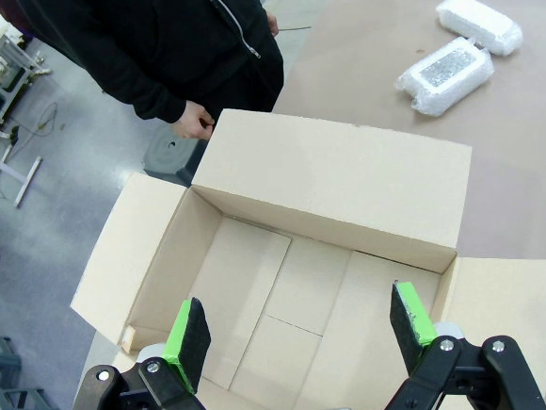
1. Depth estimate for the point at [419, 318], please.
Roughly 4.1 in from the viewpoint.
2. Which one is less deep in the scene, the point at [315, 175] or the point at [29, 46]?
The nearer one is the point at [315, 175].
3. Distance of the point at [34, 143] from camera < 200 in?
Yes
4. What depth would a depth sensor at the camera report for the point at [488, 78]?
Somewhere near 19.1 in.
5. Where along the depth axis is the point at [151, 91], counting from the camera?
It's 25.5 in away.
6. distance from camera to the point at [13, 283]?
The camera is 81.3 in from the point at [13, 283].
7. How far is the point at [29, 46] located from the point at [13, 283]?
Approximately 157.5 in.
